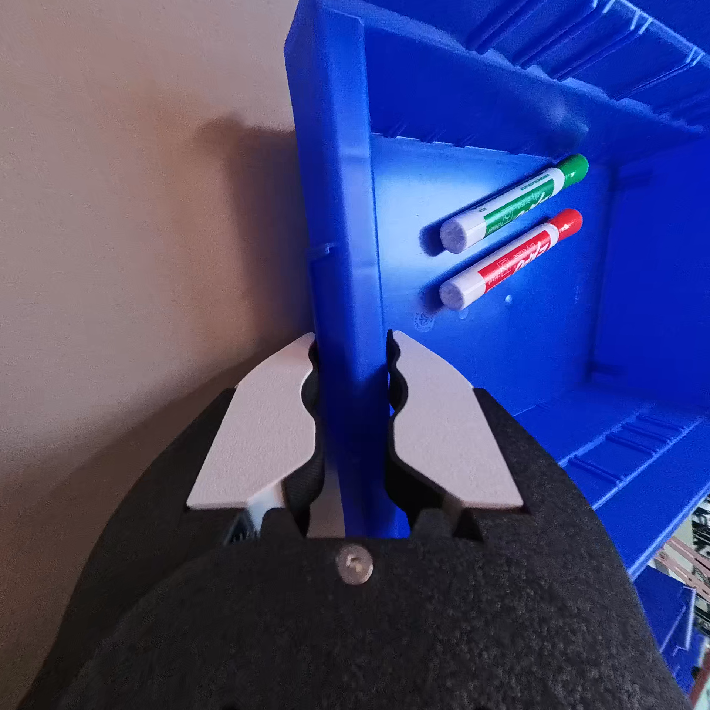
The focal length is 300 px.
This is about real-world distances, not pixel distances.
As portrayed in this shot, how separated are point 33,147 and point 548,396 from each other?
12.87 inches

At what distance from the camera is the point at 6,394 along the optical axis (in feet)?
0.323

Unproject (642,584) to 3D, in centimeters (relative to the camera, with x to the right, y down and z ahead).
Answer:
(41.9, 33.4, 43.3)

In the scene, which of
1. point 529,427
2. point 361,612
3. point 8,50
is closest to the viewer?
point 361,612

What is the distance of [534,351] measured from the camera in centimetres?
23.4

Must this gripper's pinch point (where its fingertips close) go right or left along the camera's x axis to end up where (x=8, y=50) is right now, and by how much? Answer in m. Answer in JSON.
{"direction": "left", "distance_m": 0.098}

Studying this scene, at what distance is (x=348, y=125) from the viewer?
0.086 metres

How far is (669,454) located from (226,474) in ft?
0.869

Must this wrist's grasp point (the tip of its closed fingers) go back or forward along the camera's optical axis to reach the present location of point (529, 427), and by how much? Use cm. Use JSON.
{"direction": "forward", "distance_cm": 8.0}

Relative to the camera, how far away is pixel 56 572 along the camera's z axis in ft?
0.374

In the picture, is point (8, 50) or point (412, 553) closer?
point (412, 553)

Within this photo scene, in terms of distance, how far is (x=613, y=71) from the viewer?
0.397 feet

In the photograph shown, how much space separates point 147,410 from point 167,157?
95 mm

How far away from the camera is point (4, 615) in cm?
10.9

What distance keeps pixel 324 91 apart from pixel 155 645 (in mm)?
121

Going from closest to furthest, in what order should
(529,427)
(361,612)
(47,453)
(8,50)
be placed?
(361,612) → (8,50) → (47,453) → (529,427)

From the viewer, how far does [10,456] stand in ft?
0.334

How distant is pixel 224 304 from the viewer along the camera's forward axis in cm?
12.5

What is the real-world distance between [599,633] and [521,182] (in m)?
0.206

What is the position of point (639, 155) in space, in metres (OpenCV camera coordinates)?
(0.209, -0.146, 0.218)

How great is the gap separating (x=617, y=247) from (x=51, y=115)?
0.353 metres

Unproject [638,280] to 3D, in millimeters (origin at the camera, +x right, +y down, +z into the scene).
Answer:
(232, -61, 244)

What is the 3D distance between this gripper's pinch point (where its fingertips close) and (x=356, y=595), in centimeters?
10.8

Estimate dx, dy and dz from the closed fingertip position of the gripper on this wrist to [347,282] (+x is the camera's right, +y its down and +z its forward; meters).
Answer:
(-0.002, -0.015, -0.048)

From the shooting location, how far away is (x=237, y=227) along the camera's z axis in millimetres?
122

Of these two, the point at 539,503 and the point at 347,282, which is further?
the point at 347,282

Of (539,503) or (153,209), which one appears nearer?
(539,503)
